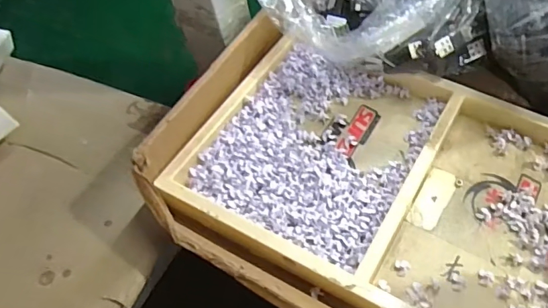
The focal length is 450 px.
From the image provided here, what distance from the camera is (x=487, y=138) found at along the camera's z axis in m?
0.340

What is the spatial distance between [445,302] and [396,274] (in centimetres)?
3.6

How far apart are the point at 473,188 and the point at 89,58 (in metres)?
0.411

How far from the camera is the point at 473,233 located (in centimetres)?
29.8

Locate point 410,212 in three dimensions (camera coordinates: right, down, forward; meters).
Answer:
(0.100, 0.043, 0.313)

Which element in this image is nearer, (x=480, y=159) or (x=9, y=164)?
(x=480, y=159)

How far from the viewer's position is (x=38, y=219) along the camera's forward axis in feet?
1.217

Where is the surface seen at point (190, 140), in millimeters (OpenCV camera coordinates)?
(-59, -9, 349)

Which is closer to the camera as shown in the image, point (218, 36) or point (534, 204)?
point (534, 204)

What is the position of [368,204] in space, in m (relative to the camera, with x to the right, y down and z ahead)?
(0.070, 0.037, 0.315)

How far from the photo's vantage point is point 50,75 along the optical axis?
0.452 m

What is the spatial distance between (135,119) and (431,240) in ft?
0.897

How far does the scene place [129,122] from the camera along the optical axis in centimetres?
41.4

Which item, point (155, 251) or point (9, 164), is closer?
point (155, 251)

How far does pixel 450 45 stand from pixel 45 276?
0.345m

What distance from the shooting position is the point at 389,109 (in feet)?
1.214

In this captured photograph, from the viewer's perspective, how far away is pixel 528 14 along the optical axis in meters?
0.287

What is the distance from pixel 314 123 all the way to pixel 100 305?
20.4 centimetres

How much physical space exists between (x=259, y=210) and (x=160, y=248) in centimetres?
8.3

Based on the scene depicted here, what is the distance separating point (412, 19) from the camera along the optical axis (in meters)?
0.343

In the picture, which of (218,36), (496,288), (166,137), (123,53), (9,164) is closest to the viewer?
(496,288)

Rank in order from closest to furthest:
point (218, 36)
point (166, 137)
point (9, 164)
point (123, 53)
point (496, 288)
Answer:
point (496, 288) → point (166, 137) → point (218, 36) → point (9, 164) → point (123, 53)

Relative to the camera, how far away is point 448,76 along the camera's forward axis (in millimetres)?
359
